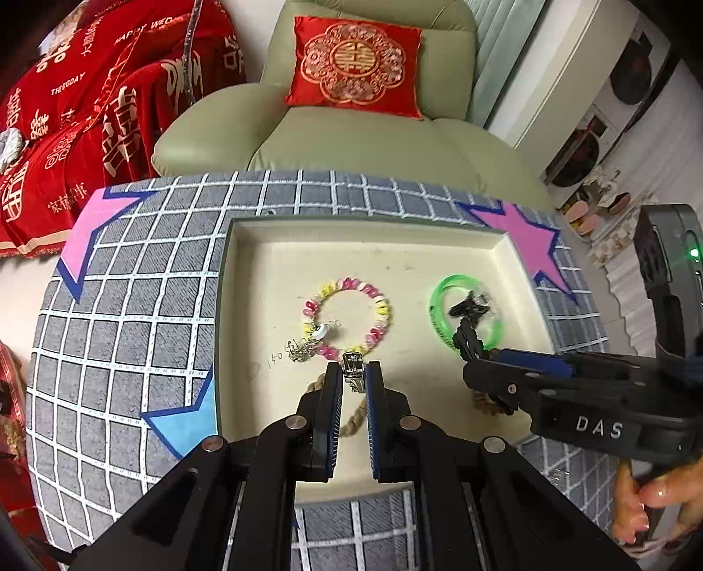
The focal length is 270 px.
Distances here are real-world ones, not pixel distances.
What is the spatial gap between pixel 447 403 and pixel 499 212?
29.9 centimetres

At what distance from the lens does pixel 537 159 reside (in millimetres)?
877

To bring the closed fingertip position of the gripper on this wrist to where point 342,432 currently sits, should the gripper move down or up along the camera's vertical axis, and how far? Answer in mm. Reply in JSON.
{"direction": "down", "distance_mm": 56}

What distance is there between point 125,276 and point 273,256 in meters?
0.152

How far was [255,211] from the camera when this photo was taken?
253 mm

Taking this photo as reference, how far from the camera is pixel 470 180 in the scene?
20.46 inches

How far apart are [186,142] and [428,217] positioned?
0.480 m

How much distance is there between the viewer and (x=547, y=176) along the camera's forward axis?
111.0 cm

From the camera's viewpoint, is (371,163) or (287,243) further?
(371,163)

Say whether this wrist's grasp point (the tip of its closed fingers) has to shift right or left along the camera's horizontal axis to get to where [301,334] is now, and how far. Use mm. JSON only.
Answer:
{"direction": "left", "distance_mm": 39}

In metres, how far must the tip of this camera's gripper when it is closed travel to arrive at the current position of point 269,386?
0.079

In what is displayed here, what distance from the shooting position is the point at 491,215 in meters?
0.338

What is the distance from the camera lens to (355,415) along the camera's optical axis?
0.177 meters

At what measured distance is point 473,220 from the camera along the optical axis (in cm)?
31.8

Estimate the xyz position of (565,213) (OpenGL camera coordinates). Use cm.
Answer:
(161.7, 66.7, -153.8)

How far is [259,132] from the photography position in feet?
1.571

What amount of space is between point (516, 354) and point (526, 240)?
0.252 metres

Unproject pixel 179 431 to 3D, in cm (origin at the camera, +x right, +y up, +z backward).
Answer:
(-12.6, -9.4, -14.7)

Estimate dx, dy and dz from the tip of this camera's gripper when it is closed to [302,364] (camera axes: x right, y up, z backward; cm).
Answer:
(-3.8, -1.1, -5.8)

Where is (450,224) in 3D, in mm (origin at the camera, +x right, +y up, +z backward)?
(96, 77, -254)

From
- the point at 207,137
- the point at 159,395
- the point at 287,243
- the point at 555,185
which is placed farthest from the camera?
the point at 555,185

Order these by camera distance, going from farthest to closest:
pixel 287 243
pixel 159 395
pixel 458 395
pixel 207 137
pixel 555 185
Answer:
pixel 555 185 → pixel 207 137 → pixel 287 243 → pixel 458 395 → pixel 159 395

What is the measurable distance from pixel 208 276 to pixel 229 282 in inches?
1.44

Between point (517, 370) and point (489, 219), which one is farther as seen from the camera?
point (489, 219)

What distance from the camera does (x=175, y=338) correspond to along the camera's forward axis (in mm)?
178

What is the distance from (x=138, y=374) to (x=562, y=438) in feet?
0.862
